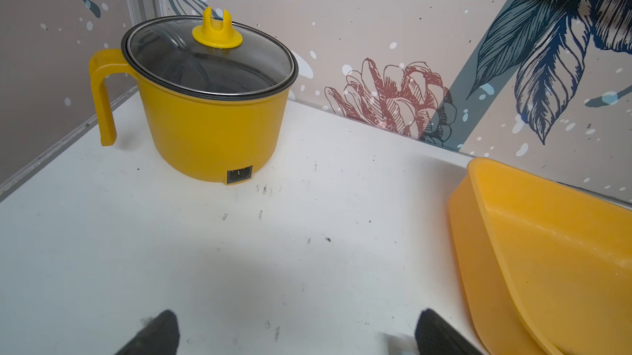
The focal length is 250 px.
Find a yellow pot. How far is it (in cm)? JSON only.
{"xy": [213, 92], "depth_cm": 21.2}
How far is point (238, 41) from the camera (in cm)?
25.1
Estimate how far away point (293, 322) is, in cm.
22.3
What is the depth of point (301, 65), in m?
0.47
